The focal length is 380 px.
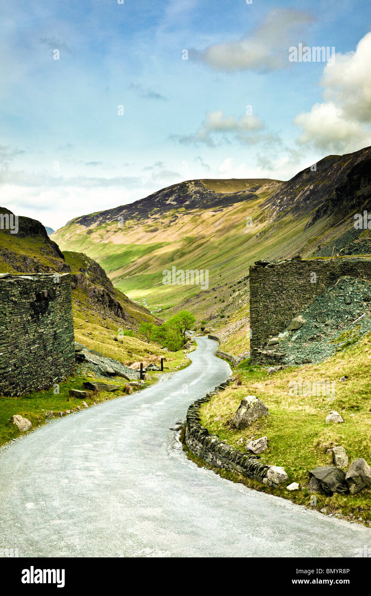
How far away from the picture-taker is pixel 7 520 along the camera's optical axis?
459 inches

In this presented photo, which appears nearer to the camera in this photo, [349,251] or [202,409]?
[202,409]

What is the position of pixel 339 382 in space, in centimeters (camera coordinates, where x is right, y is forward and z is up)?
(885, 2152, -485)

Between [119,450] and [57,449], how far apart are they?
320cm

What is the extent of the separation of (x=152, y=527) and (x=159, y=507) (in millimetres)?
1652

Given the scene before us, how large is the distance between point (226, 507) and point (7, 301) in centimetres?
2061

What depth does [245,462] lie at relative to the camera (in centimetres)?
1558

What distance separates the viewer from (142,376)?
44.8 metres

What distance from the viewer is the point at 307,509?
12.1 metres

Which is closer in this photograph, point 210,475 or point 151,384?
point 210,475

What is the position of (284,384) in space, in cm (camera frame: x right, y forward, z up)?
(657, 2498, -577)

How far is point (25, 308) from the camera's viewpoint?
28.5 metres

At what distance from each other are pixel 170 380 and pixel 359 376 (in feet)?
90.1

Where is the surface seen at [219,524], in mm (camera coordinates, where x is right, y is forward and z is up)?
(1026, 11320, -6811)

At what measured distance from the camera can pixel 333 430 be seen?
51.0 feet

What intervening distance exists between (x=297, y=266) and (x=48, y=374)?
82.1 ft

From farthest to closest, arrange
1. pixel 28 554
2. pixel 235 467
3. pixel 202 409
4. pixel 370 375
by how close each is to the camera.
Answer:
1. pixel 202 409
2. pixel 370 375
3. pixel 235 467
4. pixel 28 554

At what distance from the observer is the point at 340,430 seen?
50.6ft

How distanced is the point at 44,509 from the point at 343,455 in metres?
10.4

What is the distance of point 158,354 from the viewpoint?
2840 inches

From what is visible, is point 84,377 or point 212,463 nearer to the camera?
point 212,463

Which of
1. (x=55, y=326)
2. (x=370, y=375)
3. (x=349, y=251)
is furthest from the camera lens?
(x=349, y=251)
